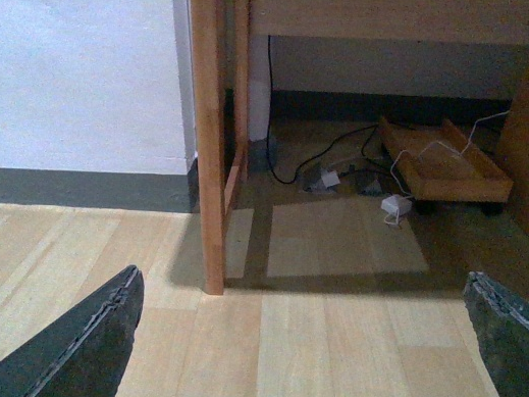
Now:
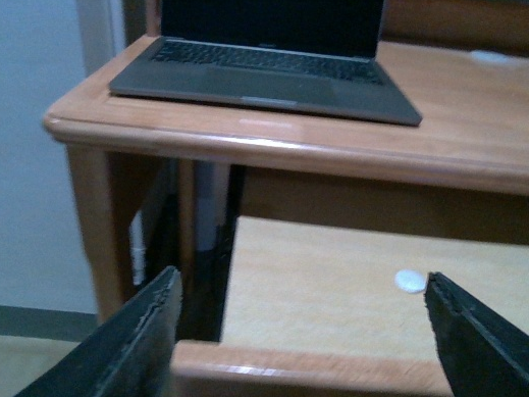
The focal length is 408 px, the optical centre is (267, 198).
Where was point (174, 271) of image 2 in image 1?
on the gripper
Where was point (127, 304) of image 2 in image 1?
on the gripper
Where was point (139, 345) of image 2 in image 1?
on the gripper
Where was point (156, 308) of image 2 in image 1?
on the gripper
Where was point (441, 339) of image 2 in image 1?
on the gripper
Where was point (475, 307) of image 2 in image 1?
on the gripper
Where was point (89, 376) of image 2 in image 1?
on the gripper
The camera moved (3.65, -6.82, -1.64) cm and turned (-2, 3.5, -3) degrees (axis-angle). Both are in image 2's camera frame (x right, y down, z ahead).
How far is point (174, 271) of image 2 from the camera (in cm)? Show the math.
In image 1: it moves with the camera, so can't triangulate
Depth by eye ≈ 9.7 cm
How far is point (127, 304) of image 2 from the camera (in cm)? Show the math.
In image 1: it moves with the camera, so can't triangulate
Depth by eye ≈ 8.3 cm
